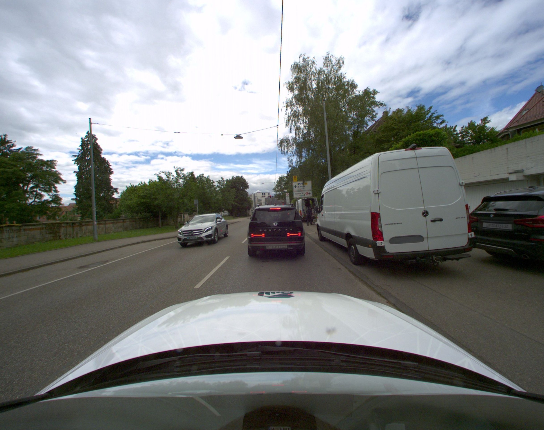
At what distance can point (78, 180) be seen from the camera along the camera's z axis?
145 ft

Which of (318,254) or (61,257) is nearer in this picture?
(318,254)

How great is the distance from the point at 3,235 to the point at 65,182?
37309mm

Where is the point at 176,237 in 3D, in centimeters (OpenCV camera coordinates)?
(-720, 170, 1662)

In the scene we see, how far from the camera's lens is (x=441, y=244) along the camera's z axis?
14.2 ft

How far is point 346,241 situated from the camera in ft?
20.9

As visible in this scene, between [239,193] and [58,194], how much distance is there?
38728mm

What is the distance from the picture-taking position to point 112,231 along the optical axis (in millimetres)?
21179

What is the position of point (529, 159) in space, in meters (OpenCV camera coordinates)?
(9.27, -1.97, 7.75)

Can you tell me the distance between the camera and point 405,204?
4.33m

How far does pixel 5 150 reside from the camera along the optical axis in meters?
59.1

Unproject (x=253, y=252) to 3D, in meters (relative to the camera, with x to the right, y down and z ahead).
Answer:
(-0.61, 1.23, 7.25)

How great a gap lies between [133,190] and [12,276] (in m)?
25.9

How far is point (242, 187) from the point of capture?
6206 cm

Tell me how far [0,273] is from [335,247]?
36.4 feet

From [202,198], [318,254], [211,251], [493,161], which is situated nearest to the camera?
[318,254]

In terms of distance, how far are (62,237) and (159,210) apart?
34.8ft

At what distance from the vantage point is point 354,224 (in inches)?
213

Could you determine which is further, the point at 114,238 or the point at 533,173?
the point at 114,238

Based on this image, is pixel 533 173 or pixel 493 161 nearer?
pixel 533 173

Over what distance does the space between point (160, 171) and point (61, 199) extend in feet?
130

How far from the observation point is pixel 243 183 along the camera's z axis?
60505mm

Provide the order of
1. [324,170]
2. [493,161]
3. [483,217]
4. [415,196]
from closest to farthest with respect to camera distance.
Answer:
[415,196], [483,217], [493,161], [324,170]
